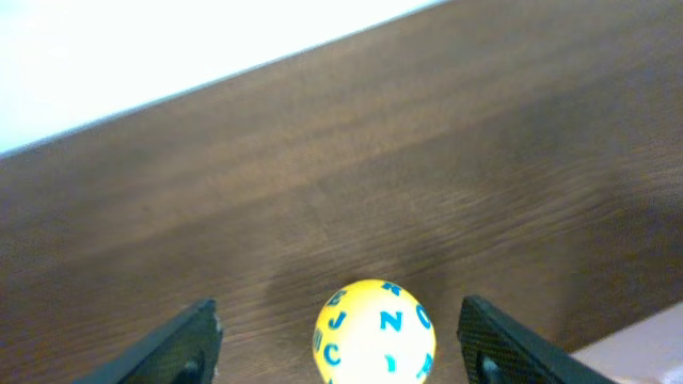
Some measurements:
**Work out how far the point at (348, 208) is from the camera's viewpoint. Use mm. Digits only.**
268

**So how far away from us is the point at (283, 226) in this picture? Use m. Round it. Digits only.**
0.27

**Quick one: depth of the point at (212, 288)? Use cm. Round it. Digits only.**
26

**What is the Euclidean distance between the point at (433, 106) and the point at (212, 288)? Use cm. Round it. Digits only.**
23

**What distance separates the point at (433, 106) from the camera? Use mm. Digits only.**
295

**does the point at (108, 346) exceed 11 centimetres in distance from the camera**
Yes.

